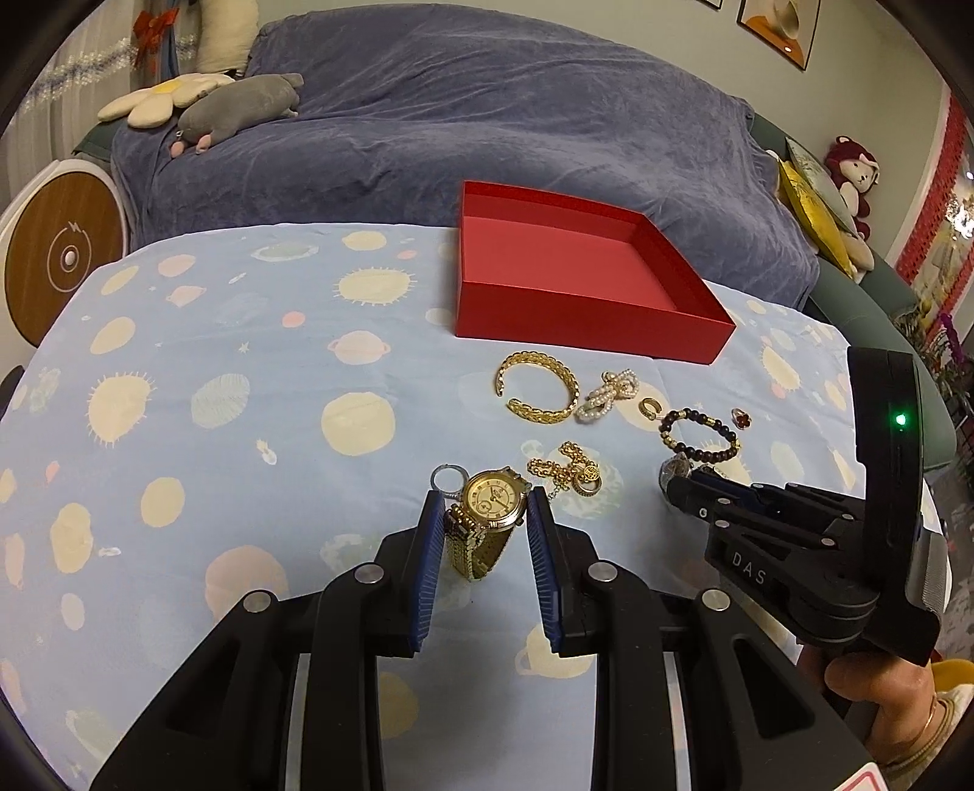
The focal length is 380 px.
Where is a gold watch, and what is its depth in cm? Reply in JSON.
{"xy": [492, 506], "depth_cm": 11.7}
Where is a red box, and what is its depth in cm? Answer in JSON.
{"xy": [553, 270], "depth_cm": 36.9}
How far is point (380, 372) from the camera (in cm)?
24.2
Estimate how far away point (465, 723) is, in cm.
12.2
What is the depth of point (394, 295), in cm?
29.7
